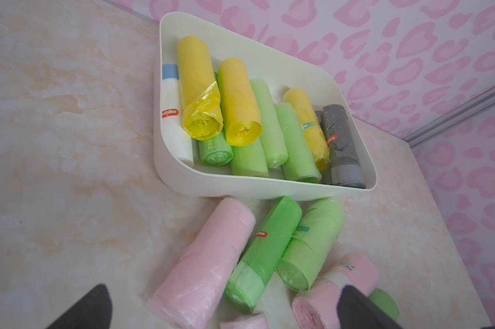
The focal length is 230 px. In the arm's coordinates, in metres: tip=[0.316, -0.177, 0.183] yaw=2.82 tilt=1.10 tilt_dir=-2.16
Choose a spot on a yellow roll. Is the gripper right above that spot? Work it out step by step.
Yellow roll: pixel (200, 91)
Spot straight below the gripper: (142, 312)
Offset right in the image ≈ 0.013 m
Offset up in the image ≈ 0.213 m
Image right, in the arm's axes = (cos(yaw), sin(yaw)) = (cos(2.82), sin(2.82)) = (-0.949, 0.316)
Image up, in the arm's axes = (-sin(yaw), cos(yaw)) = (-0.316, -0.949)
Move = offset right * image right + offset up * image up = 0.013 * (-0.949, 0.316) + 0.213 * (-0.316, -0.949) = (-0.080, -0.198) m
Goal = tip + move = (0.316, -0.177) + (-0.080, -0.198) = (0.236, -0.375) m
Length of the move = sqrt((-0.080)^2 + (-0.198)^2) = 0.214 m
Lined up (within 0.02 m)? 0.214 >= 0.02, so no
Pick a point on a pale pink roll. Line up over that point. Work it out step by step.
Pale pink roll: pixel (183, 302)
Spot straight below the gripper: (142, 312)
Offset right in the image ≈ 0.025 m
Offset up in the image ≈ 0.006 m
Image right, in the arm's axes = (cos(yaw), sin(yaw)) = (cos(2.82), sin(2.82)) = (-0.949, 0.316)
Image up, in the arm's axes = (-sin(yaw), cos(yaw)) = (-0.316, -0.949)
Move = offset right * image right + offset up * image up = 0.025 * (-0.949, 0.316) + 0.006 * (-0.316, -0.949) = (-0.026, 0.002) m
Goal = tip + move = (0.316, -0.177) + (-0.026, 0.002) = (0.290, -0.175) m
Length of the move = sqrt((-0.026)^2 + 0.002^2) = 0.026 m
Already lined up (within 0.02 m)? 0.026 >= 0.02, so no
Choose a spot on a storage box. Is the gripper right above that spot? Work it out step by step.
Storage box: pixel (285, 71)
Spot straight below the gripper: (142, 312)
Offset right in the image ≈ 0.195 m
Offset up in the image ≈ 0.383 m
Image right, in the arm's axes = (cos(yaw), sin(yaw)) = (cos(2.82), sin(2.82)) = (-0.949, 0.316)
Image up, in the arm's axes = (-sin(yaw), cos(yaw)) = (-0.316, -0.949)
Move = offset right * image right + offset up * image up = 0.195 * (-0.949, 0.316) + 0.383 * (-0.316, -0.949) = (-0.306, -0.302) m
Goal = tip + move = (0.316, -0.177) + (-0.306, -0.302) = (0.010, -0.479) m
Length of the move = sqrt((-0.306)^2 + (-0.302)^2) = 0.430 m
Lined up (within 0.02 m)? 0.430 >= 0.02, so no
